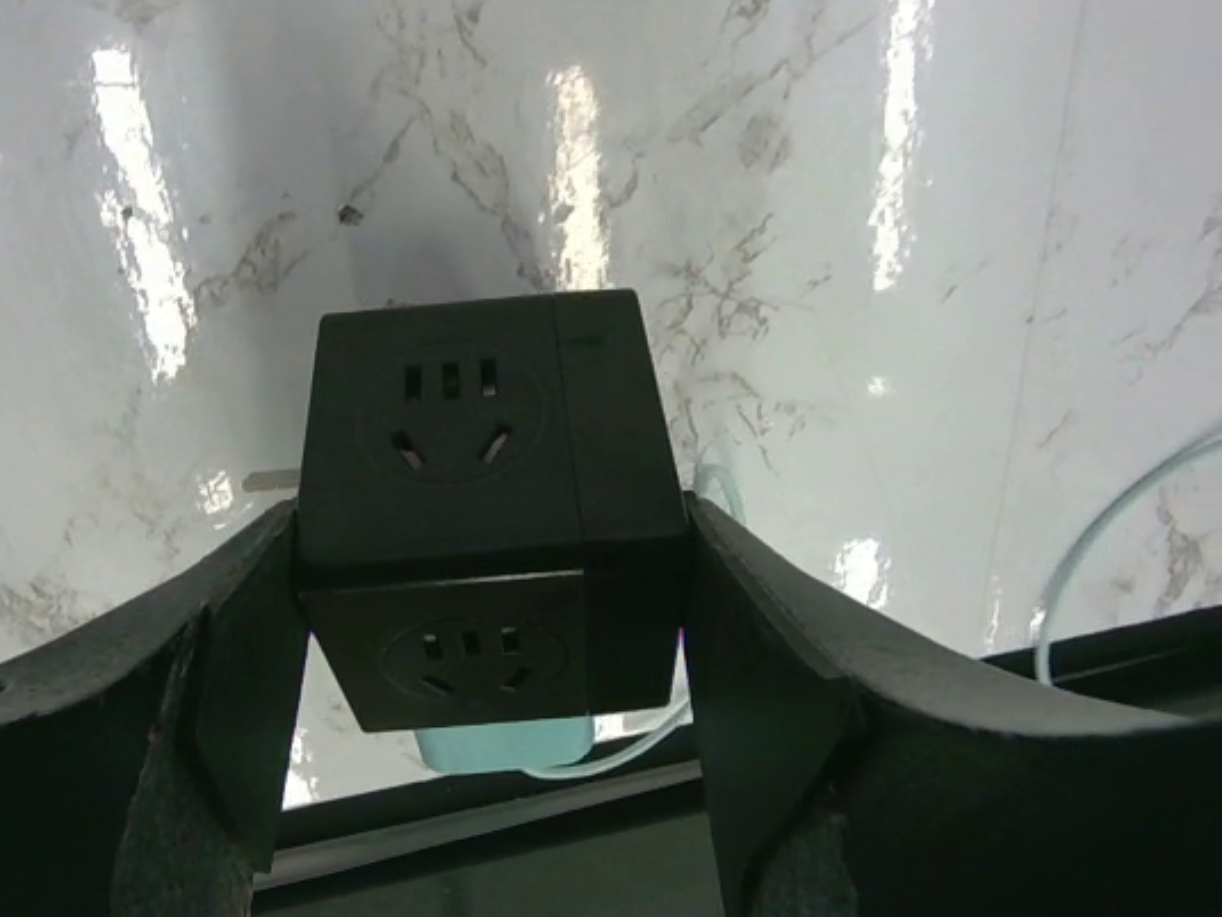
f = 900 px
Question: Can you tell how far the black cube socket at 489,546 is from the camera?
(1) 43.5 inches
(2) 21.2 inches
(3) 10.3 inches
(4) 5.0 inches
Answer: (4)

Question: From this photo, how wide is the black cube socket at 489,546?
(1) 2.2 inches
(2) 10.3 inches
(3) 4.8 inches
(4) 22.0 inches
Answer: (1)

